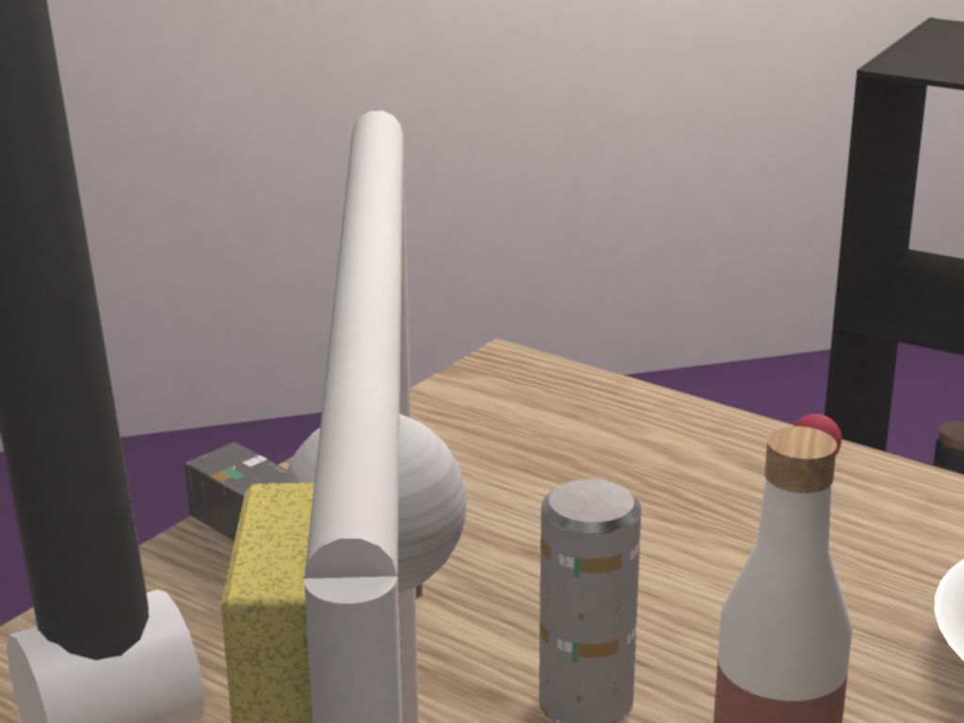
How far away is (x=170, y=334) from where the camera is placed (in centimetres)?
304.9

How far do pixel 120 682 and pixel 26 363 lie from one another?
15.5cm

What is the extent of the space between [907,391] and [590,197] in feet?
2.467

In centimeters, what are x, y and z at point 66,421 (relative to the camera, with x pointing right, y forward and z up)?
(-18.2, 71.3, -2.6)

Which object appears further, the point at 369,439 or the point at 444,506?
the point at 444,506

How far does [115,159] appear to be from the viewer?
288.5 cm

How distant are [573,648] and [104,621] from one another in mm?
259

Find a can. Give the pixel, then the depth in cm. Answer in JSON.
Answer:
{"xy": [588, 602], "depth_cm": 85.7}

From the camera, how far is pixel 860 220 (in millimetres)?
1986

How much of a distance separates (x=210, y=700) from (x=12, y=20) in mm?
423

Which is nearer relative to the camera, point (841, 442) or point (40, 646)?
point (40, 646)

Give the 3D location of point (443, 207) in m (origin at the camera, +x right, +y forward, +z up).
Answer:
(-0.072, 3.087, 0.291)

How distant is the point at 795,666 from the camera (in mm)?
728

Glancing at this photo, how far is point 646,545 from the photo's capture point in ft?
3.524

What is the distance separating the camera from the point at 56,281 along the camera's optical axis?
0.697 m

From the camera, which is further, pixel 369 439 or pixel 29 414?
pixel 29 414

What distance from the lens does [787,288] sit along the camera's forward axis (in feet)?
11.025

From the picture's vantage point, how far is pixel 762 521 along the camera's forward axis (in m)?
0.728
